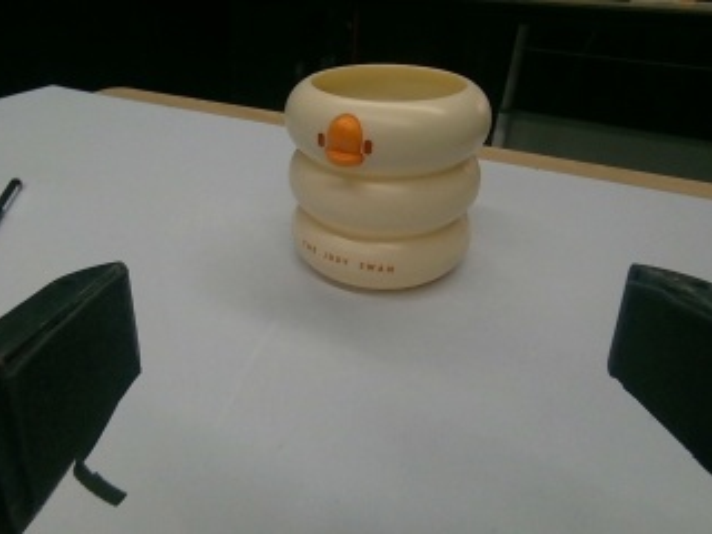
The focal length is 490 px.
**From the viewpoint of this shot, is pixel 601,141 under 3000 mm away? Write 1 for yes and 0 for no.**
1

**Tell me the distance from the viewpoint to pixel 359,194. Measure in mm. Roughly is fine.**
224 mm

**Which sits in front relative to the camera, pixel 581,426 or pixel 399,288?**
pixel 581,426

